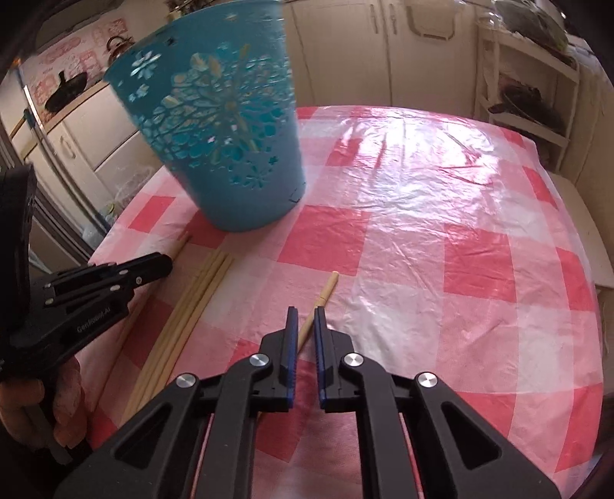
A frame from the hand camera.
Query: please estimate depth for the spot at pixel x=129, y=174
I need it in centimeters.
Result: Roughly 83.2 centimeters from the viewpoint.
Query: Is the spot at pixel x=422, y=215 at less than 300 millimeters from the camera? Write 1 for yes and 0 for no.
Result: 1
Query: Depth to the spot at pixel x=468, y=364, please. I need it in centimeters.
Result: I'd estimate 9.5 centimeters.
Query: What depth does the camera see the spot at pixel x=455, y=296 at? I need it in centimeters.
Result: Approximately 11.9 centimeters.
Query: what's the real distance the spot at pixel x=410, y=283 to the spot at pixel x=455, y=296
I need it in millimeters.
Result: Looks like 30 millimeters.
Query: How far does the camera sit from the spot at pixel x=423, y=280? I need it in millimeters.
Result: Approximately 132 millimeters.
